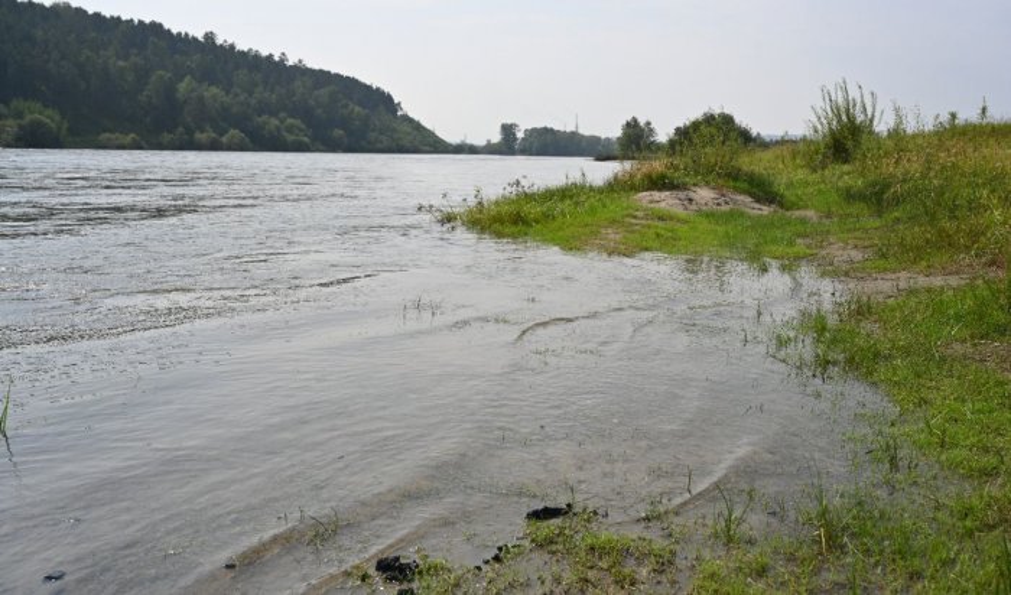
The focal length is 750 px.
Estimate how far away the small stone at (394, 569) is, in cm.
443.4
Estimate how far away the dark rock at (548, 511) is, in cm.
510.5
